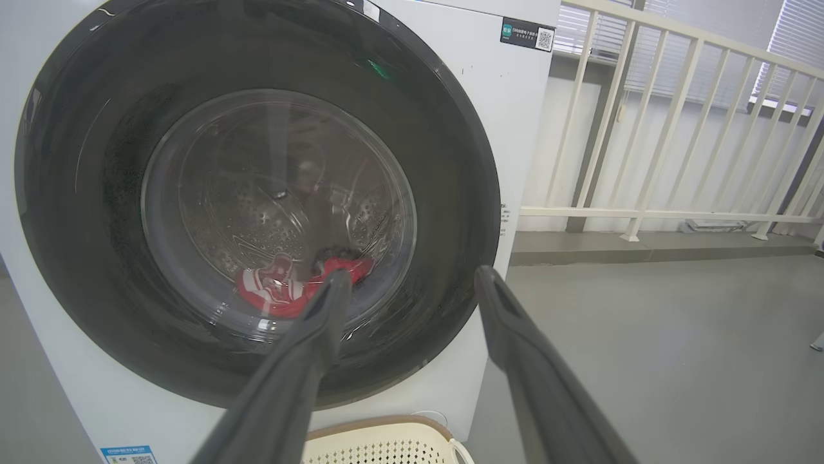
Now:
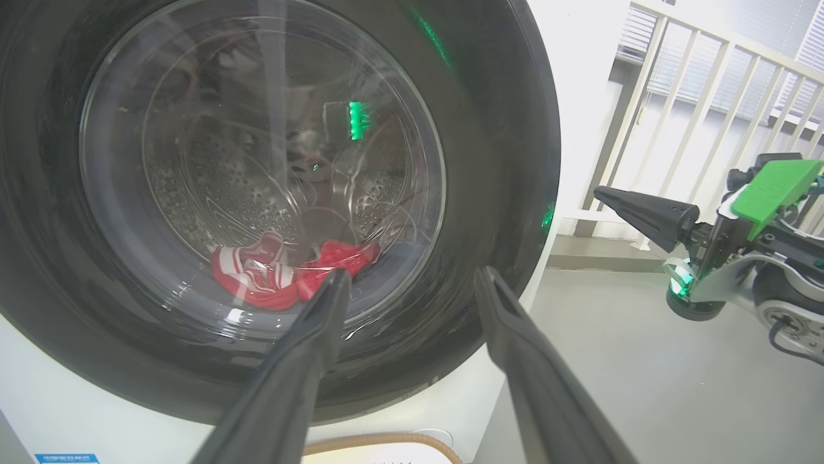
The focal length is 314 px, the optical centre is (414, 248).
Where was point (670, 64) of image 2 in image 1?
[643, 63]
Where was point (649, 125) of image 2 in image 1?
[628, 122]
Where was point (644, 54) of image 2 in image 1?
[617, 56]
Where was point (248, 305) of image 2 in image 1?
[272, 315]
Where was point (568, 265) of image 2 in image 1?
[560, 260]
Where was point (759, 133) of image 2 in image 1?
[738, 120]
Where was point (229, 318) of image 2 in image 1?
[259, 327]
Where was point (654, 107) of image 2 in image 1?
[632, 104]
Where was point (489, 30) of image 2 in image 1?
[433, 105]
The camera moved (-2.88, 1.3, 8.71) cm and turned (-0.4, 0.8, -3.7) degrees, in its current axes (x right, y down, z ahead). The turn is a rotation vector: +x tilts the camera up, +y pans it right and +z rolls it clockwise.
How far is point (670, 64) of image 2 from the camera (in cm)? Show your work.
In image 1: (643, 63)
Lens distortion: too large to triangulate
Depth by eye ≈ 129.5 cm
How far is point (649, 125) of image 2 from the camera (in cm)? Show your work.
In image 1: (628, 122)
Lens distortion: small
Corrected for the turn = (628, 122) rotated by (0.4, -0.8, 3.7) degrees = (630, 135)
Disparity in x = 630 - 649 = -19 px
Pixels from centre = 630 - 414 = 216 px
Depth = (focal length · move right - pixels from centre · move ahead) / disparity = (314 · (-2.88) - 216 · 8.71) / (-19) = (-904.32 - 1881.36) / (-19) = -2785.68 / (-19) = 146.6 cm
